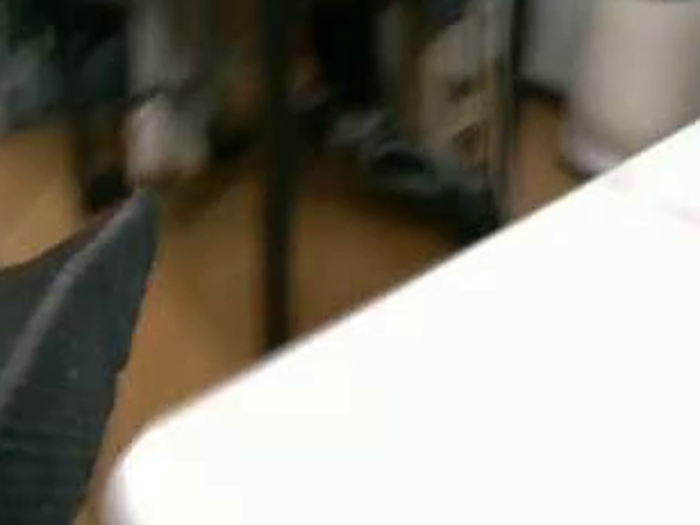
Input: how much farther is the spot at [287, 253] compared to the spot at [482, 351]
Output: approx. 98 cm
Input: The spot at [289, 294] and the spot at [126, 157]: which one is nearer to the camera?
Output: the spot at [289, 294]
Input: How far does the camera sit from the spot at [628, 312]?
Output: approx. 42 cm
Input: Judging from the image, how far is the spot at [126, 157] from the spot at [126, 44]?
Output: approx. 29 cm
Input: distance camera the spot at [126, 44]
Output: approx. 231 cm
